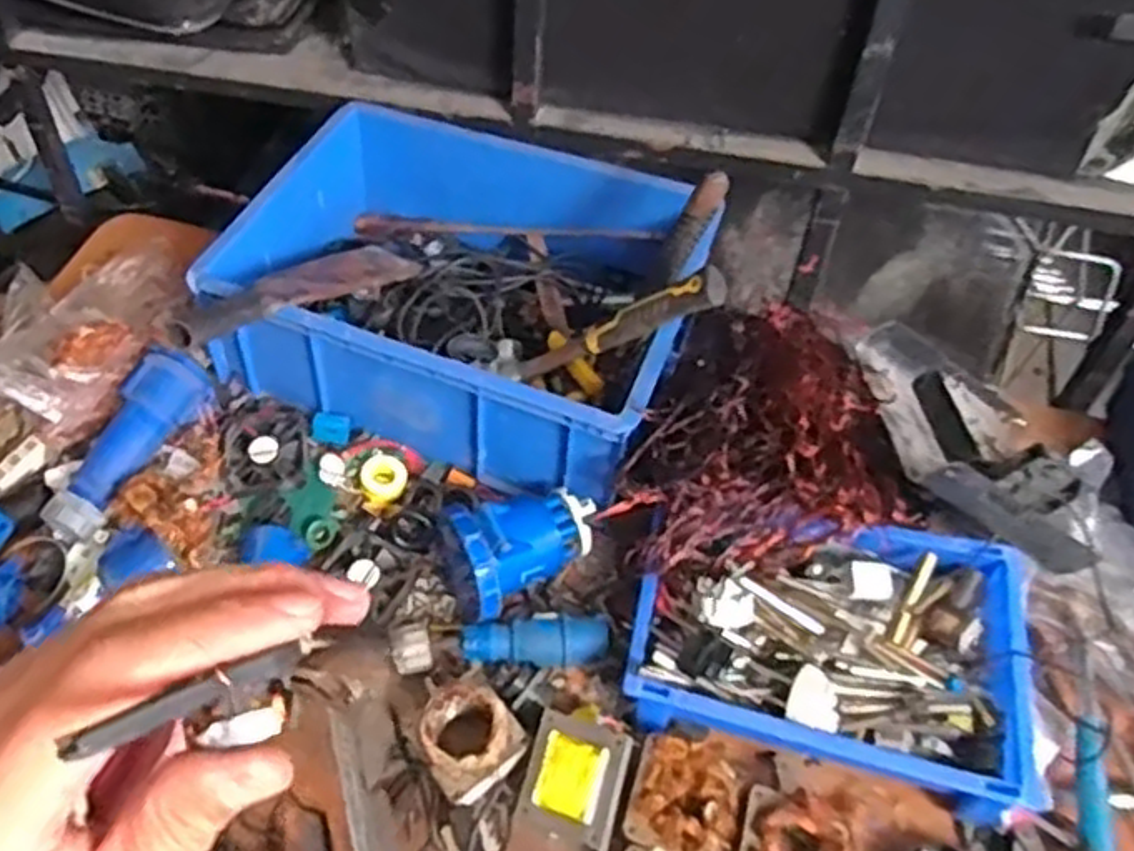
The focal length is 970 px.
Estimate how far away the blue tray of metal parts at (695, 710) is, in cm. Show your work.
Edges: (632, 623), (1034, 691)
Real span ≈ 35.3 cm
Span in the image = √((1034 - 632)² + (691 - 623)²) = 408 px
Depth = focal length × real span / span in the image = 970 × 35.3 / 408 = 83.9 cm
